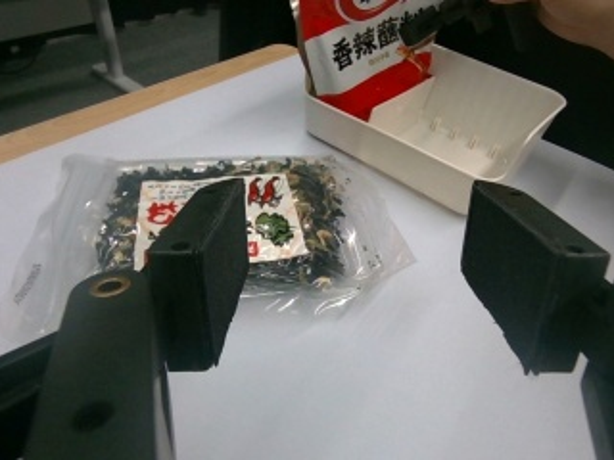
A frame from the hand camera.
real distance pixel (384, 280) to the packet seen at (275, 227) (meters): 0.095
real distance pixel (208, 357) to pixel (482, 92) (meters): 0.448
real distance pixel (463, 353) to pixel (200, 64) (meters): 2.058
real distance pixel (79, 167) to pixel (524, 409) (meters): 0.396
